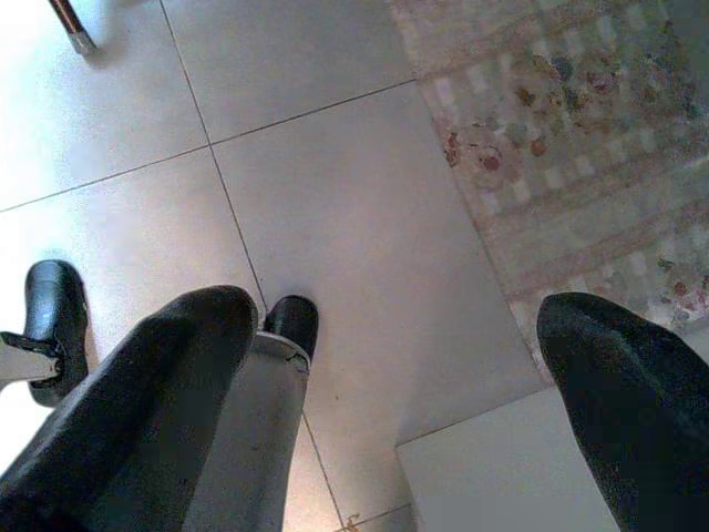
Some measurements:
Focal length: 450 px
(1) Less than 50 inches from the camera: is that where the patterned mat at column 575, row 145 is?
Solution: Yes
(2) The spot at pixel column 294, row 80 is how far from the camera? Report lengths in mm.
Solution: Maybe 622 millimeters.
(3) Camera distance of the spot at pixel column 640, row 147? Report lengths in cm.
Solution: About 66.9 centimeters from the camera.
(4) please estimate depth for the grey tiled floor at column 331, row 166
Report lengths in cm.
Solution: Somewhere near 63.0 centimeters.
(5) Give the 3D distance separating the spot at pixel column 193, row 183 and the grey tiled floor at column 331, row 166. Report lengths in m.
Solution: Roughly 0.193 meters.
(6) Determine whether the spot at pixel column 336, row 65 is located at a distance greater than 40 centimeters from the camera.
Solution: Yes
